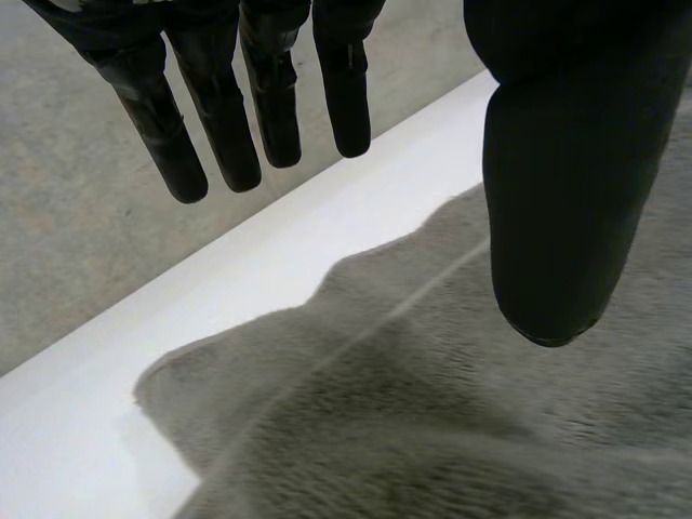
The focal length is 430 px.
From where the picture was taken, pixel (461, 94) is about 77 cm away.
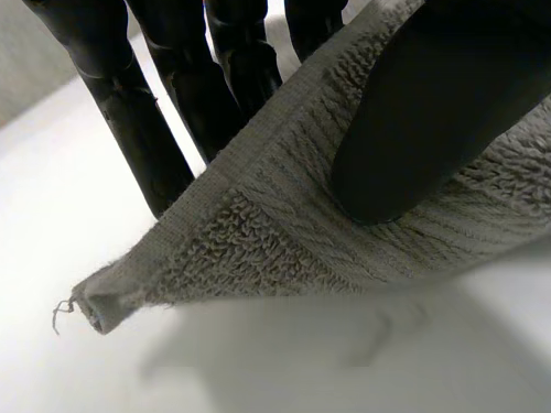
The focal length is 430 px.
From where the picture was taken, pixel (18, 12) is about 52 cm away.
